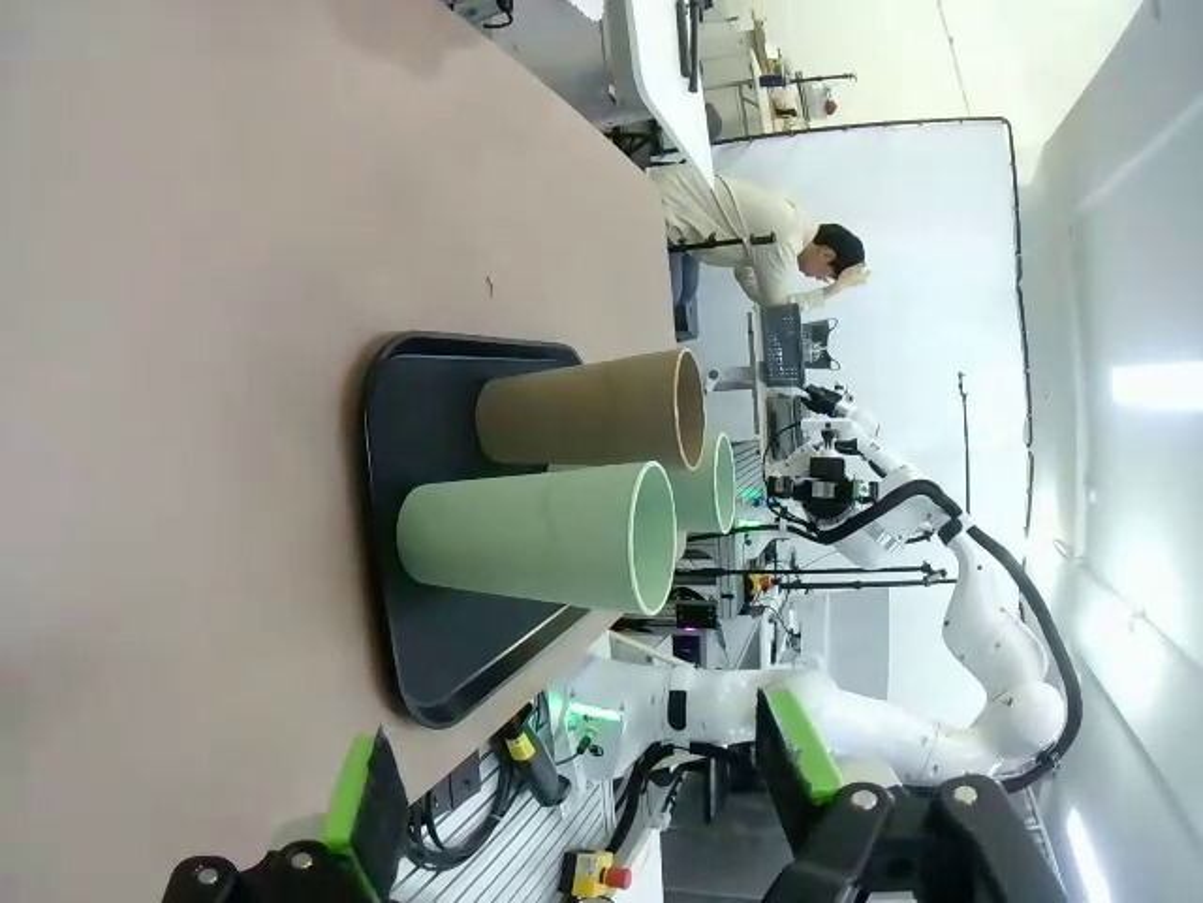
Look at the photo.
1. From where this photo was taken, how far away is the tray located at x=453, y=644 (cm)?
45.6 centimetres
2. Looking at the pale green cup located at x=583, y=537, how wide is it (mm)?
70 millimetres
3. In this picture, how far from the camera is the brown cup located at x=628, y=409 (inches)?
17.4 inches
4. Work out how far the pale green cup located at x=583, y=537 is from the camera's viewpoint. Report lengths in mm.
357 millimetres
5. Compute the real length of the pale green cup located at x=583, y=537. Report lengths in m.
0.171 metres
